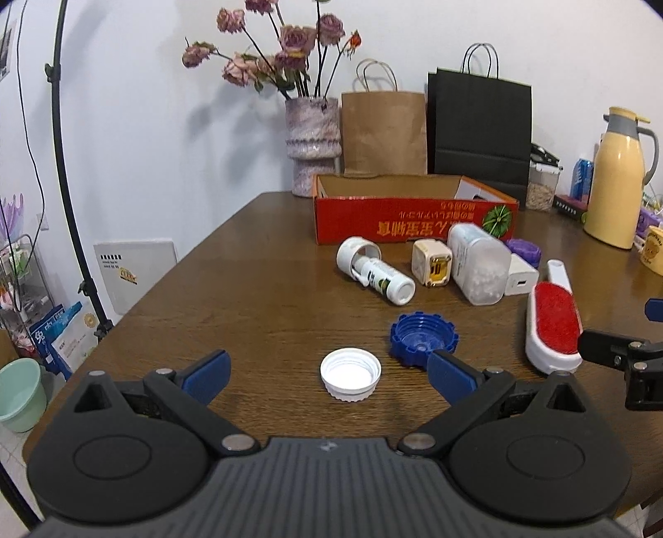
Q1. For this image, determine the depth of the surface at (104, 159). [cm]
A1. Approximately 81.5 centimeters

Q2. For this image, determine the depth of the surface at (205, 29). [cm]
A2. Approximately 61.3 centimeters

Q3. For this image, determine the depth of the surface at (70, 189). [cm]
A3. Approximately 87.1 centimeters

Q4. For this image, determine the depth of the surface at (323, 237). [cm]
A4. Approximately 44.0 centimeters

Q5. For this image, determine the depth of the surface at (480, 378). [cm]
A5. Approximately 9.4 centimeters

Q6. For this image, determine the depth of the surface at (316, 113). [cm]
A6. Approximately 61.3 centimeters

